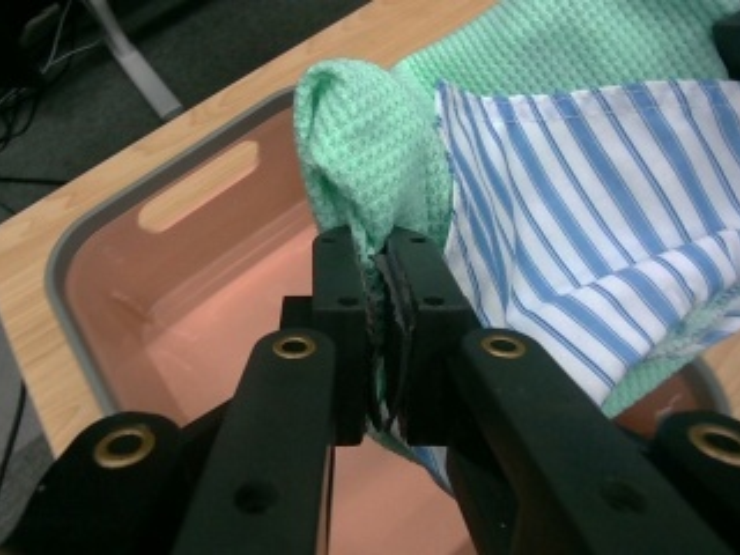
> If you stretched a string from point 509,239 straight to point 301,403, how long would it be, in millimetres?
79
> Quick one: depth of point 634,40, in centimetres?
12.7
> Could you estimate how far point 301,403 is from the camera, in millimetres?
63
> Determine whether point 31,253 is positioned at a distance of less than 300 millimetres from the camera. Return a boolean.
false
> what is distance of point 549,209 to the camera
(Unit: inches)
5.0
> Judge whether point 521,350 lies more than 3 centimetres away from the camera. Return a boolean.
true
